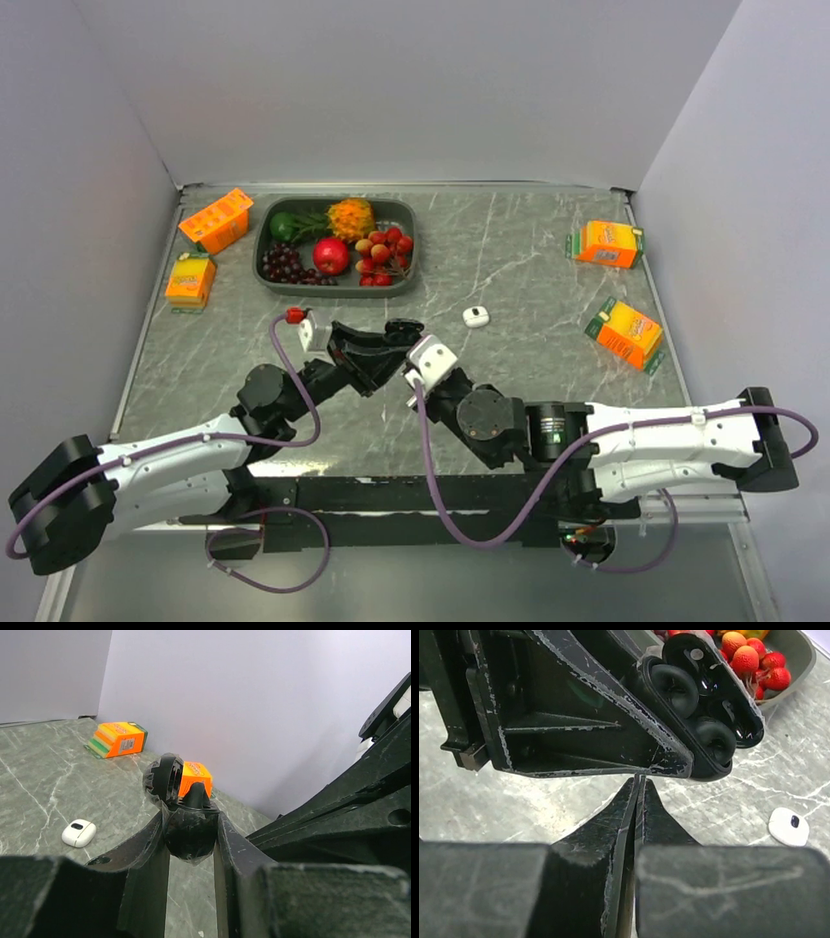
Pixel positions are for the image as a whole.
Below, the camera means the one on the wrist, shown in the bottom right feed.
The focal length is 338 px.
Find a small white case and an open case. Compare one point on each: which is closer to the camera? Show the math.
Small white case: at (788, 826), depth ≈ 44.0 cm
Open case: at (700, 708), depth ≈ 15.5 cm
Compare the depths: 15.5 < 44.0
Closer: open case
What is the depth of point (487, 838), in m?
0.362
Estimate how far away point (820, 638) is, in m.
0.698
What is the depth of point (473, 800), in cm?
37.7
